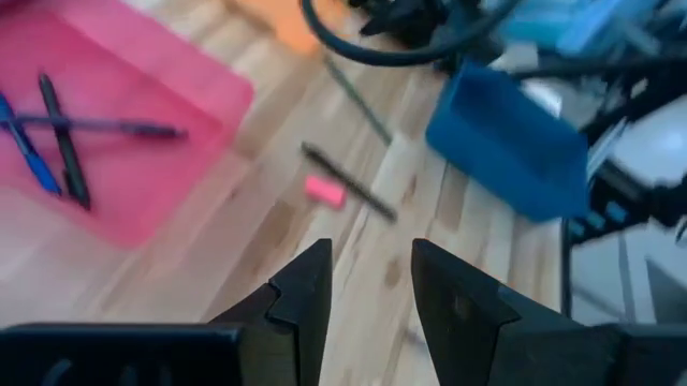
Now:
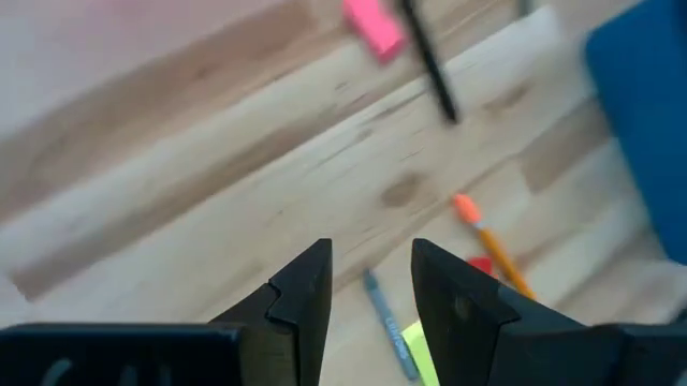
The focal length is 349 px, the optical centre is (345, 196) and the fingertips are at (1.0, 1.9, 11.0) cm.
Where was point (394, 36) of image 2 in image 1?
[339, 192]
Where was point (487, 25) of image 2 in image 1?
[377, 156]
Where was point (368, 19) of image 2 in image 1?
[321, 190]
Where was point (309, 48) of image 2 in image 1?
[301, 224]
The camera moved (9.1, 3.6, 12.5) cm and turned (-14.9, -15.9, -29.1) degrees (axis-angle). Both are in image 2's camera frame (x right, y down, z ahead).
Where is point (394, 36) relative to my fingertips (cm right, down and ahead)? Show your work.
In image 1: (339, 192)
Lens distortion: small
With the camera's turn undone = (339, 192) rotated by (14.9, 15.9, 29.1) degrees = (463, 123)
Shift in y = 123 - 36 = 87 px
Pixels from centre = 123 - 196 = -73 px
Depth = (focal length * move down - pixels from centre * move ahead) / shift = (349 * 3.6 - (-73) * 12.5) / 87 = (1256.4 - (-912.5)) / 87 = 2168.9 / 87 = 24.9 cm
Right of the camera = (x - centre x) * depth / focal length = (394 - 345) * 24.9 / 349 = 3.5 cm
Down from the camera = (y - centre y) * depth / focal length = (36 - 196) * 24.9 / 349 = -11.4 cm
From the fingertips = (right, down, depth) - fingertips = (3.5, -11.4, 24.9) - (1.0, 1.9, 11.0) = (2.5, -13.3, 13.9) cm
Between the fingers? no
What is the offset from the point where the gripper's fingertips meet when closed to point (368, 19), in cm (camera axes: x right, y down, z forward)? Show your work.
In image 1: (321, 190)
Lens distortion: small
With the camera's turn undone = (321, 190) rotated by (14.9, 15.9, 29.1) degrees = (447, 113)
Shift in y = 113 - 19 = 94 px
Pixels from centre = 113 - 196 = -83 px
Depth = (focal length * move down - pixels from centre * move ahead) / shift = (349 * 3.6 - (-83) * 12.5) / 94 = (1256.4 - (-1037.5)) / 94 = 2293.9 / 94 = 24.4 cm
Right of the camera = (x - centre x) * depth / focal length = (368 - 345) * 24.4 / 349 = 1.6 cm
Down from the camera = (y - centre y) * depth / focal length = (19 - 196) * 24.4 / 349 = -12.4 cm
From the fingertips = (right, down, depth) - fingertips = (1.6, -12.4, 24.4) - (1.0, 1.9, 11.0) = (0.6, -14.3, 13.4) cm
Between the fingers? no
